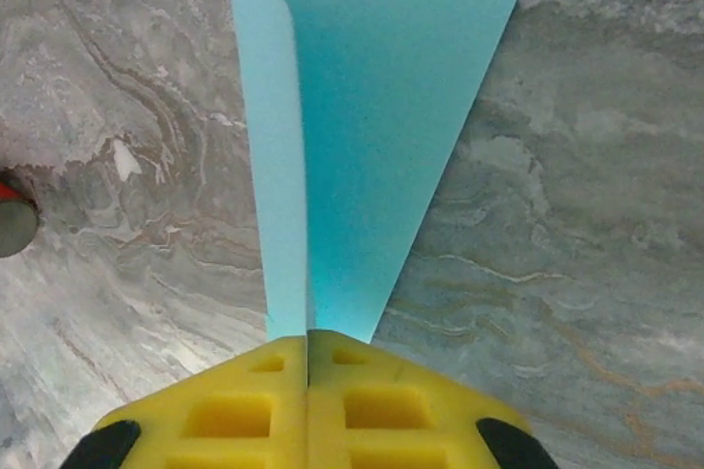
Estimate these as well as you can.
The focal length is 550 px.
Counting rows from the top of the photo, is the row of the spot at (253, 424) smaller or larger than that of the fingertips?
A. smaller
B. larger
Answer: B
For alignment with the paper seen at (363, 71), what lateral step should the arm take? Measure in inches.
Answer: 0.5 inches right.
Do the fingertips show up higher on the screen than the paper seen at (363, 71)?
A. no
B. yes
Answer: A
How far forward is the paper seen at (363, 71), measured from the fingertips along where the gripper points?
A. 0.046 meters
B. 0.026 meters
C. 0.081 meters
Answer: A
